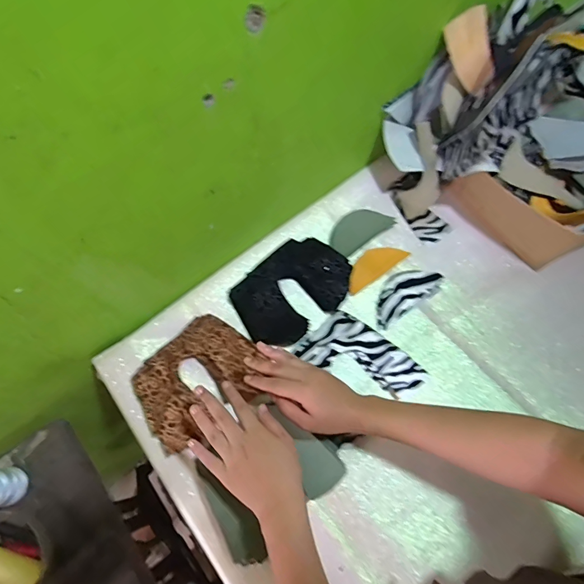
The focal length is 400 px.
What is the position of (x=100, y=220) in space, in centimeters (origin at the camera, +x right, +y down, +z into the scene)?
(-19.3, -7.2, 40.1)

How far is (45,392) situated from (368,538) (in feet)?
1.631

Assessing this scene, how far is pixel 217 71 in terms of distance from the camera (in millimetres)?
360

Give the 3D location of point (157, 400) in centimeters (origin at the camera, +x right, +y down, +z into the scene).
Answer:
(-17.9, 14.5, 53.1)

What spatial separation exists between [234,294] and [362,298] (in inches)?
7.51

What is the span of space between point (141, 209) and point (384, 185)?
40.4cm

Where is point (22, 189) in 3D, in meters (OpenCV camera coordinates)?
(-0.220, -0.084, 0.324)

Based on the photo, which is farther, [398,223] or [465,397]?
[398,223]

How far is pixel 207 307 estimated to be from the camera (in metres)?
0.604

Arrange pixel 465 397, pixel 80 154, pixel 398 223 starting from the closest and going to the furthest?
pixel 80 154
pixel 465 397
pixel 398 223

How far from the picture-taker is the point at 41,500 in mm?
519

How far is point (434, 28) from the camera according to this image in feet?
1.699

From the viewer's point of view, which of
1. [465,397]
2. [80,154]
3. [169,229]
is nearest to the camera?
[80,154]

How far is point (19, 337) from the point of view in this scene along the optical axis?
450 mm

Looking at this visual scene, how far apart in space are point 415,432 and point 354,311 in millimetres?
207

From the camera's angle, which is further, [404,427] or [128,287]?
[128,287]

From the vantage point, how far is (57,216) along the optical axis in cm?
36.5

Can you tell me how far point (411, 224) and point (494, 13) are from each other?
301 millimetres

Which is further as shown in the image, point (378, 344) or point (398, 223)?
point (398, 223)

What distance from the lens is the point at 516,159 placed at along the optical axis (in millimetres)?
540

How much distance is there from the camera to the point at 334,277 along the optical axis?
58.6cm

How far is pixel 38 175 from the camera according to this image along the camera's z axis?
1.064 ft

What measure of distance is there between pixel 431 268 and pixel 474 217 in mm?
122
